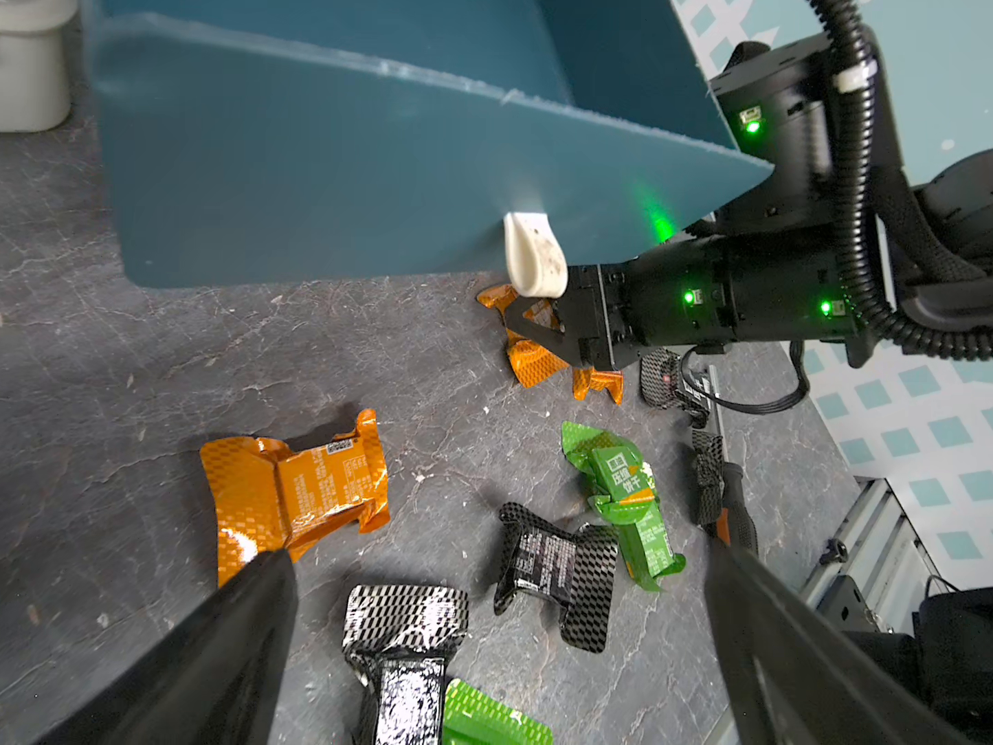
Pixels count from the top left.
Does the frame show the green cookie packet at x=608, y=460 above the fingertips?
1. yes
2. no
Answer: 1. yes
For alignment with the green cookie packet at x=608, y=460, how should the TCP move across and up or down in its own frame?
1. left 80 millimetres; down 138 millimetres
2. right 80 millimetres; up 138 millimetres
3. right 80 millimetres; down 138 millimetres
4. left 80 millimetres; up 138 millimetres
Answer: 3. right 80 millimetres; down 138 millimetres
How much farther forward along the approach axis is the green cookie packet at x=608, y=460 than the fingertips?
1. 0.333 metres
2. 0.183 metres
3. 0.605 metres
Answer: 2. 0.183 metres
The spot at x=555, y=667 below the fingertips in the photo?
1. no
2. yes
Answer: 2. yes
